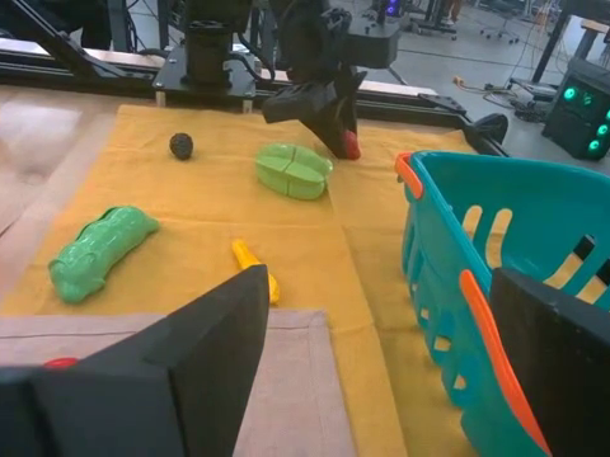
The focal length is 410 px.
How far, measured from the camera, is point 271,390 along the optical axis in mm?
230

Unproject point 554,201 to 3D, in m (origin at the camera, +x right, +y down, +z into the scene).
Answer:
(0.194, -0.021, 0.306)

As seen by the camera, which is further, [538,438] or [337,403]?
[337,403]

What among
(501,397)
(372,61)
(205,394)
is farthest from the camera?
(372,61)

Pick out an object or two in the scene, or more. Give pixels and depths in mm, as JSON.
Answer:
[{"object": "basket", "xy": [543, 265], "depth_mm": 321}, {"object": "bumpy green vegetable", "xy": [98, 249], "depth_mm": 272}, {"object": "small black ball", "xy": [182, 145], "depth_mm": 416}]

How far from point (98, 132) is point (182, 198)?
0.153 metres

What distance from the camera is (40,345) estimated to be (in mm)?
235

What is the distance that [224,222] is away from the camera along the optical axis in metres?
0.344

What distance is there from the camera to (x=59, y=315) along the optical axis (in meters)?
0.253

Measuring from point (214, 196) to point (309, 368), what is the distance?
0.192 m

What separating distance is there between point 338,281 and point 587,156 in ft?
10.805

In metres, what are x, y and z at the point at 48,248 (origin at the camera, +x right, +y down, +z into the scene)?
(-0.176, 0.013, 0.298)

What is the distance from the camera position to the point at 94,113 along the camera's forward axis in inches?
18.89

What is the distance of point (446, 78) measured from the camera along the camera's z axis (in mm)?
3698

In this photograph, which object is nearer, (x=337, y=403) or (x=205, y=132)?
(x=337, y=403)

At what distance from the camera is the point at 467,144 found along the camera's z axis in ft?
1.790

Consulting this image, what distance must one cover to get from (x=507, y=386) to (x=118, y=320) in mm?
214

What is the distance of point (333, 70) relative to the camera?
403mm
